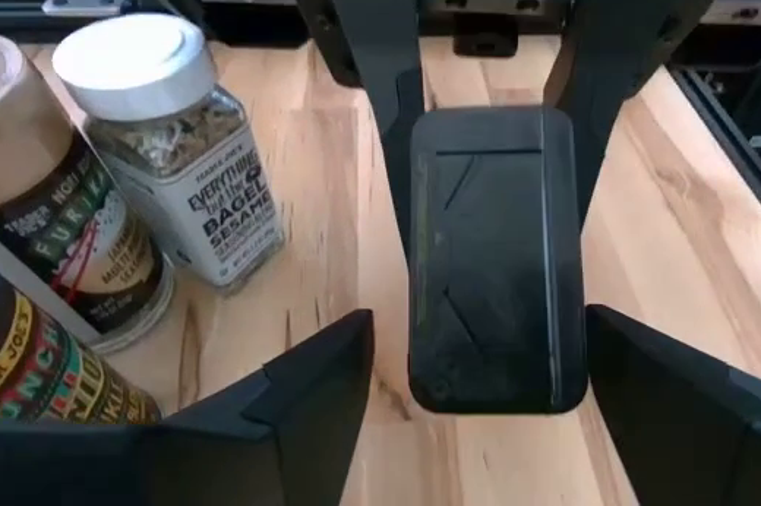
To get the white-lidded jar at (167, 127) out of the picture by the shortest sideways route, do I slide it right or left? left
If the tan-lidded jar at (47, 204) were pulled directly toward the white-lidded jar at (167, 127), would it move to the right or left in the image? right
To spot the tan-lidded jar at (47, 204) near the end of an edge-to-edge sweep of the photo, should the sweep begin at the right or left edge? right
